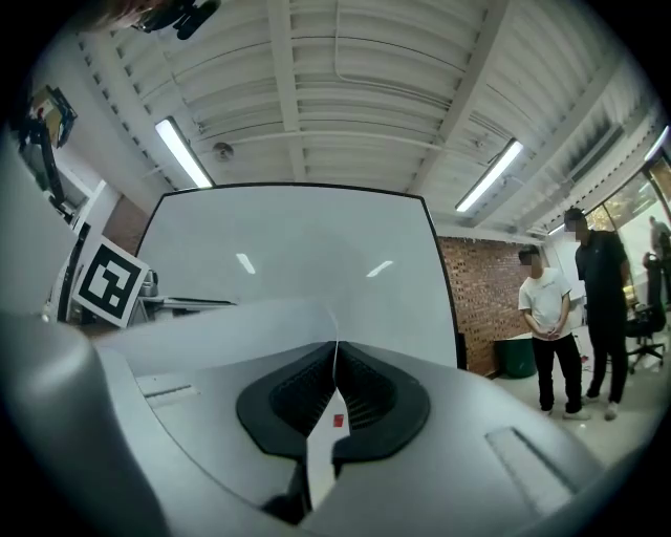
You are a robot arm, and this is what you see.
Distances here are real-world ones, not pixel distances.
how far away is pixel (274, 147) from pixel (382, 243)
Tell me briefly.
Straight-line distance, pixel (382, 243) to pixel (274, 147): 1.789 m.
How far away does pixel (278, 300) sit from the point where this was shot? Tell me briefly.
The depth of pixel (278, 300) is 0.405 m.
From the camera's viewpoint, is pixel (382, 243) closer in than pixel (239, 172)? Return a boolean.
true
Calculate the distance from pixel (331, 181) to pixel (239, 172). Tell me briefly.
Pixel (331, 181) and pixel (239, 172) sit about 1.247 m from each other.
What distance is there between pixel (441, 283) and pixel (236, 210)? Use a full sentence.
The actual distance between pixel (441, 283) and pixel (236, 210) is close to 0.766 m.
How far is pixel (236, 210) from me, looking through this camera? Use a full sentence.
Seen from the camera, pixel (236, 210) lies at a depth of 0.494 m.
